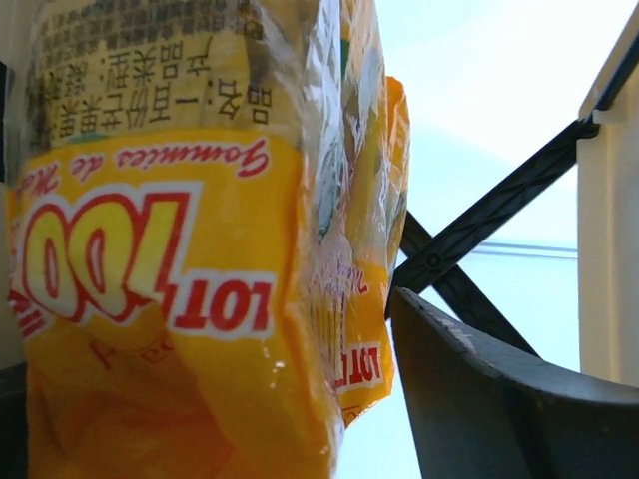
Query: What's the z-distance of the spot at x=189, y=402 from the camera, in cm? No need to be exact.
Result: I'd estimate 6cm.
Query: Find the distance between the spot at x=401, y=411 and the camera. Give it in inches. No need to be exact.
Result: That's 35in.
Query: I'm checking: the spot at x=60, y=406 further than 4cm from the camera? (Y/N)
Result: Y
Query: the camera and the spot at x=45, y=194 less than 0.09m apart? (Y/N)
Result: Y
